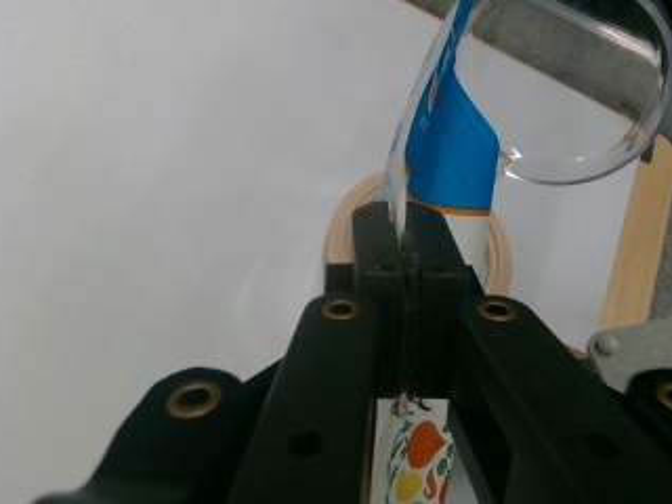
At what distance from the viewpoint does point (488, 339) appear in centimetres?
7.0

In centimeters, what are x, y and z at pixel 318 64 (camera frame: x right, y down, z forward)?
(-1.3, -13.6, 33.2)

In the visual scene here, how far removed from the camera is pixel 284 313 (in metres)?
0.27

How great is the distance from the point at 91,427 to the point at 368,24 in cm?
32.5

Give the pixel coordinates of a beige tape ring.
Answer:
(343,225)

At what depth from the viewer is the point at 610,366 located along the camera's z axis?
0.13 m

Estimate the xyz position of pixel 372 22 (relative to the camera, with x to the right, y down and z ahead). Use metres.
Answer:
(0.029, -0.179, 0.352)

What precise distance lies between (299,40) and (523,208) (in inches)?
8.01

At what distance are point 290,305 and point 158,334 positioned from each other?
0.240 ft

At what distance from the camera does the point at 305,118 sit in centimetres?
31.4

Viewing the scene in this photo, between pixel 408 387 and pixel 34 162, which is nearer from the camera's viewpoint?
pixel 408 387

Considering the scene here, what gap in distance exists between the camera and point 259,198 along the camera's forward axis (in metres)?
0.29

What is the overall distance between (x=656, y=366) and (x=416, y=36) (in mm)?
306

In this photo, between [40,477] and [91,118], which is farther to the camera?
[91,118]

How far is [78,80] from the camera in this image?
30.2 centimetres

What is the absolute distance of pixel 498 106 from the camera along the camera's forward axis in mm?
183

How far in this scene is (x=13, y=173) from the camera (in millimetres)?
275

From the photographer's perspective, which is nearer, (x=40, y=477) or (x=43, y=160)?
(x=40, y=477)
